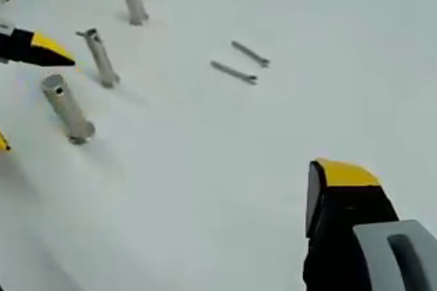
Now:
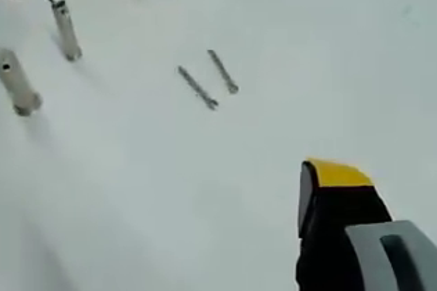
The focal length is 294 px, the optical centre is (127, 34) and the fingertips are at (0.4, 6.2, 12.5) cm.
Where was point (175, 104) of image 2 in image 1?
[217, 92]
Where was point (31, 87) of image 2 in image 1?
[83, 115]
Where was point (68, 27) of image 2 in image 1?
[102, 54]
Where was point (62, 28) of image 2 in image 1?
[97, 56]
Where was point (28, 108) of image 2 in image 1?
[83, 137]
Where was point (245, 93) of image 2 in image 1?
[276, 64]
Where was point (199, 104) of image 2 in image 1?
[240, 84]
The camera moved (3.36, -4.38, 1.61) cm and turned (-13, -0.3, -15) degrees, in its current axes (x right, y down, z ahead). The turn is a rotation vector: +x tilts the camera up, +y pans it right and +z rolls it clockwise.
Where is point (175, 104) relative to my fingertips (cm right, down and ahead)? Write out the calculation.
Same point in image 1: (217, 92)
Lens distortion: small
Without the rotation = (217, 92) rotated by (13, 0.3, 15) degrees = (207, 46)
Shift in y = 46 − 104 = -58 px
Pixels from centre = 46 − 34 = 12 px
Depth = (focal length × move down − pixels from centre × move ahead) / shift = (294 × (-4.38) − 12 × 1.61) / (-58) = (-1287.72 − 19.32) / (-58) = -1307.04 / (-58) = 22.5 cm
Right of the camera ≈ 3.8 cm
Down from the camera ≈ 5.6 cm
Offset = (right, down, depth) − fingertips = (3.8, 5.6, 22.5) − (0.4, 6.2, 12.5) = (3.4, -0.6, 10.0) cm
Between the fingers? no
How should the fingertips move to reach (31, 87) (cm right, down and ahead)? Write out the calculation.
Same point in image 1: (83, 115)
Lens distortion: small
Without the rotation = (83, 115) rotated by (13, 0.3, 15) degrees = (76, 34)
Shift in y = 34 − 87 = -53 px
Pixels from centre = 34 − 34 = 0 px
Depth = (focal length × move down − pixels from centre × move ahead) / shift = (294 × (-4.38) − 0 × 1.61) / (-53) = (-1287.72 − 0) / (-53) = -1287.72 / (-53) = 24.3 cm
Right of the camera ≈ -8.4 cm
Down from the camera ≈ 4.7 cm
Offset = (right, down, depth) − fingertips = (-8.4, 4.7, 24.3) − (0.4, 6.2, 12.5) = (-8.8, -1.5, 11.8) cm
Between the fingers? no
